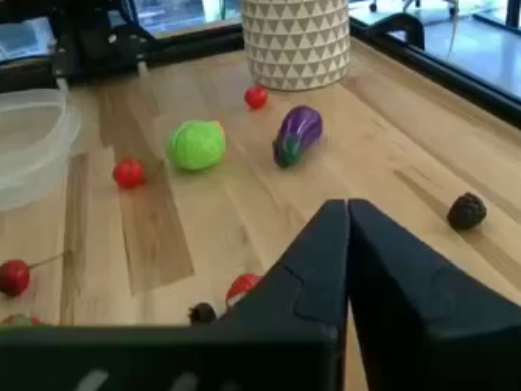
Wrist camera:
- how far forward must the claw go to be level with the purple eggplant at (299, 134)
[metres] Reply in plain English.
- The axial distance from the jaws to the purple eggplant at (299, 134) is 0.334 m.
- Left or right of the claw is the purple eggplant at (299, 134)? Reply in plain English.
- Compared with the jaws, the purple eggplant at (299, 134) is off to the left.
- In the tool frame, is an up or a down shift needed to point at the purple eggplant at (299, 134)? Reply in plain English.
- To aim directly at the purple eggplant at (299, 134), the end effector must shift, in its own frame, down.
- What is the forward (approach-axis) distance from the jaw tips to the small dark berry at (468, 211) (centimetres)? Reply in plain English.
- The axial distance from the jaws to the small dark berry at (468, 211) is 21.8 cm.
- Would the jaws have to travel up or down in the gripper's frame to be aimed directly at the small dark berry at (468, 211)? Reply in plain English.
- In the gripper's frame, pointing straight at the small dark berry at (468, 211) requires the gripper to move down.
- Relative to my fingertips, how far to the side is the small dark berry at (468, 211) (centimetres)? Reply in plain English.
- The off-center distance of the small dark berry at (468, 211) from the gripper centerline is 10.6 cm right.
